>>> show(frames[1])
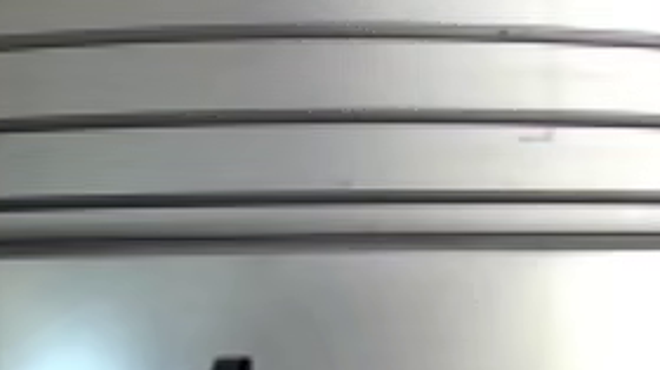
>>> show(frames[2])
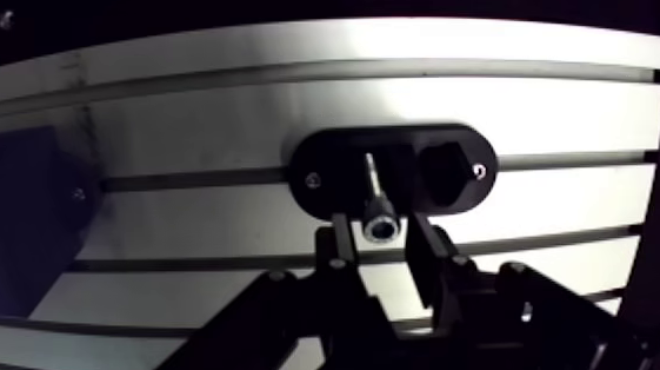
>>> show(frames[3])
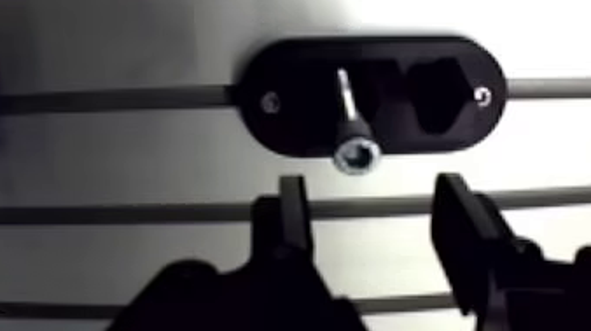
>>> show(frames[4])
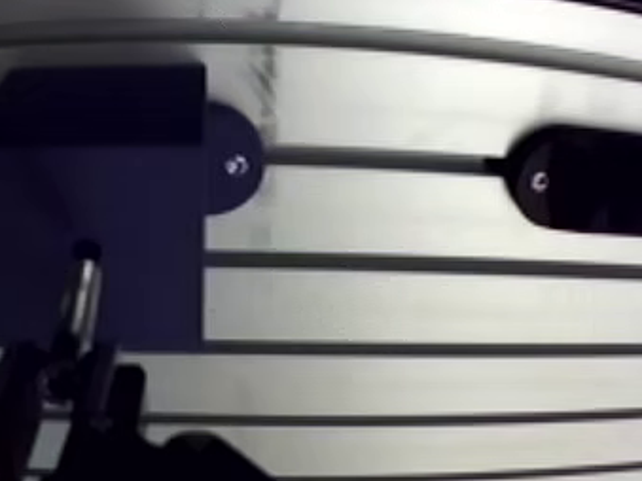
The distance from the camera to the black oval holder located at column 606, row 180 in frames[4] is twenty-eight centimetres.
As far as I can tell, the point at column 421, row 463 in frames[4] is forty centimetres from the camera.
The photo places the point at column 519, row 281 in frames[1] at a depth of fifty-six centimetres.
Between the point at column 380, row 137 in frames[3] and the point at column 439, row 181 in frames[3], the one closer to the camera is the point at column 439, row 181 in frames[3].
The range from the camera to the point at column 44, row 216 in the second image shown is nineteen centimetres.
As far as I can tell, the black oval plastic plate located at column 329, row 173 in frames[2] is twenty-one centimetres from the camera.
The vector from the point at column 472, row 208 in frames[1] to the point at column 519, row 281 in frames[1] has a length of six centimetres.
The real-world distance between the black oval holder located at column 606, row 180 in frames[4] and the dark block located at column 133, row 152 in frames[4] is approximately nineteen centimetres.
